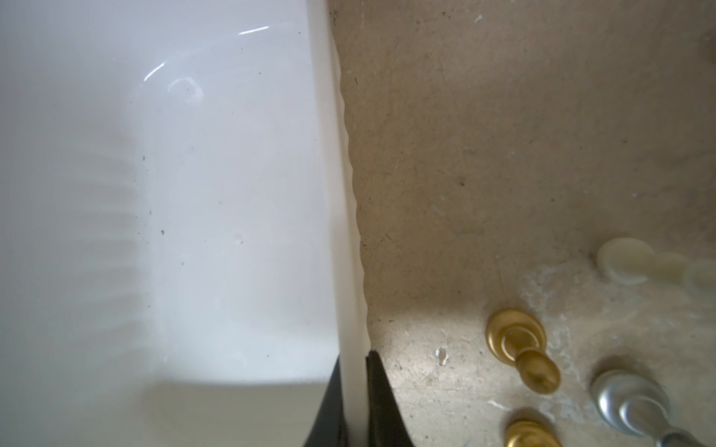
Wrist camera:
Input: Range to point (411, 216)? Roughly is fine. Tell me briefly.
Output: 14 centimeters or so.
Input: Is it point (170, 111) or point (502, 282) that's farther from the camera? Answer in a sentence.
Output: It would be point (170, 111).
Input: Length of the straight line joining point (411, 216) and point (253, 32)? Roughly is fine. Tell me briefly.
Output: About 13 centimeters apart.
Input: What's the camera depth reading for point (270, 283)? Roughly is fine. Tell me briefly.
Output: Depth: 14 centimeters.
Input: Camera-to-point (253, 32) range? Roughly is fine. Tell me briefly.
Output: Looks like 14 centimeters.
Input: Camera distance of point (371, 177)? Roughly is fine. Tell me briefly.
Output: Somewhere near 14 centimeters.
